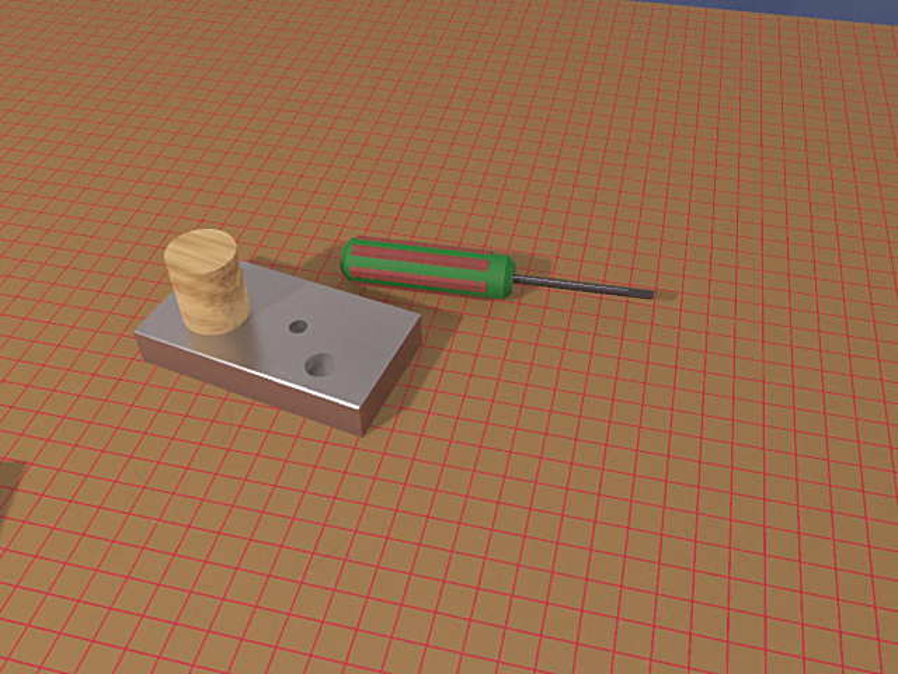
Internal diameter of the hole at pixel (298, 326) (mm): 7mm
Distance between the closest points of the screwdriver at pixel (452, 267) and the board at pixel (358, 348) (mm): 15mm
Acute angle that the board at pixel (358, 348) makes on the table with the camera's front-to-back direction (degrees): 66 deg
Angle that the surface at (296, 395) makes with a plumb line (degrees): 1 deg
